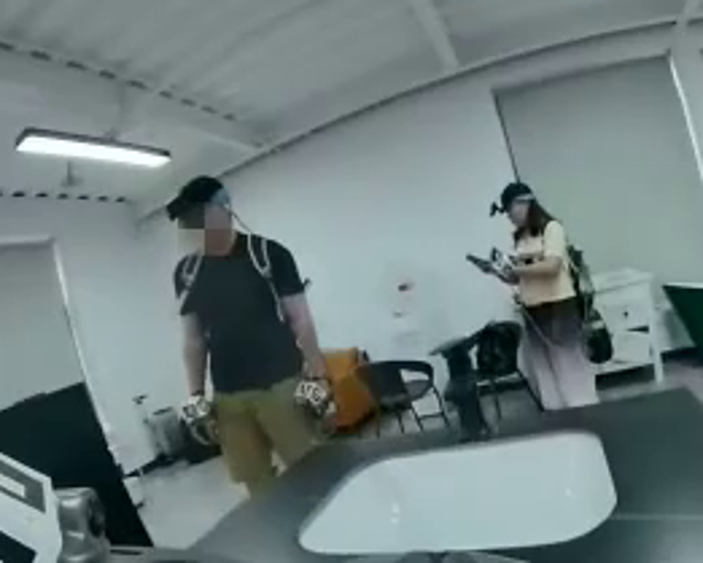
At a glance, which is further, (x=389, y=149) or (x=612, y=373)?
(x=389, y=149)

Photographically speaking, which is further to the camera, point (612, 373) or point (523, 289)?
point (612, 373)

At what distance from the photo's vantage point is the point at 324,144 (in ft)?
12.347

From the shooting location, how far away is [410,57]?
3184 mm

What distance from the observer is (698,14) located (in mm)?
2287

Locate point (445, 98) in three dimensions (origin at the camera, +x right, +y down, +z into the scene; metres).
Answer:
(0.739, -1.571, 3.328)

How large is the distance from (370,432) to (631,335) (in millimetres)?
2162

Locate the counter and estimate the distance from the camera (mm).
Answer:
(672, 494), 318 mm

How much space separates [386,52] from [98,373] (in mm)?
3982

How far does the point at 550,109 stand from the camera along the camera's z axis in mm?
3090

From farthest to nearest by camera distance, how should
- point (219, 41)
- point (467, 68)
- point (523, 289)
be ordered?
point (467, 68)
point (219, 41)
point (523, 289)

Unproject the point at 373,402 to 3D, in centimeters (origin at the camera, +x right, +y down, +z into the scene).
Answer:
(16.4, 103.9, 342.6)

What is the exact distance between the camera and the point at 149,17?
7.079 feet

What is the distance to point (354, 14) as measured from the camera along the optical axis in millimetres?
2557

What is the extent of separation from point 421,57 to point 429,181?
1027mm

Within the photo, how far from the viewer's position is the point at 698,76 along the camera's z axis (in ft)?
8.136

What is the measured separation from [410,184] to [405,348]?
4.561 feet

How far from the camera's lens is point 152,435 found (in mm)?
4217
